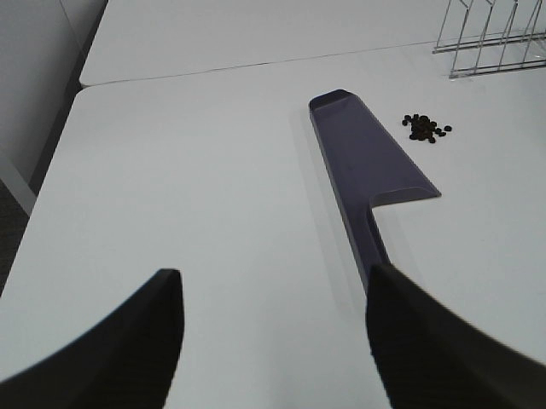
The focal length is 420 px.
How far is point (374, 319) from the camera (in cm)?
11.2
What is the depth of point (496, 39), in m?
0.701
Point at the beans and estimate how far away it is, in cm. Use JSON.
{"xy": [426, 128], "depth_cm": 56.4}
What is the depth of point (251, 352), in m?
0.372
